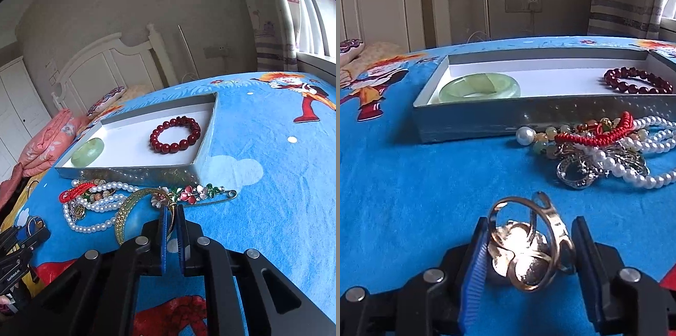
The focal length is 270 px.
**Question:** For this image, determine the depth of the silver tray at pixel <564, 118>.
1) 83.7cm
2) 41.2cm
3) 10.0cm
4) 20.3cm
**Answer:** 4)

**Question:** For this image, determine the depth of the blue cartoon blanket at pixel <380, 177>.
1) 18.1cm
2) 12.6cm
**Answer:** 1)

**Question:** For this image, determine the depth of point <558, 156>.
1) 25.7cm
2) 17.7cm
**Answer:** 2)

**Question:** For this image, determine the depth of the gold looped brooch at pixel <530, 246>.
1) 17.7cm
2) 10.5cm
**Answer:** 2)

**Question:** For this image, determine the depth of point <590, 124>.
1) 20.2cm
2) 12.1cm
**Answer:** 1)

**Question:** For this image, determine the depth of point <385, 236>.
1) 13.8cm
2) 19.9cm
3) 28.6cm
4) 41.1cm
**Answer:** 1)

**Question:** how about point <537, 301>, is it farther than 7cm from the camera
1) No
2) Yes
**Answer:** 2)

**Question:** farther from camera: point <462, 201> or point <664, 79>?
1) point <462, 201>
2) point <664, 79>
**Answer:** 2)

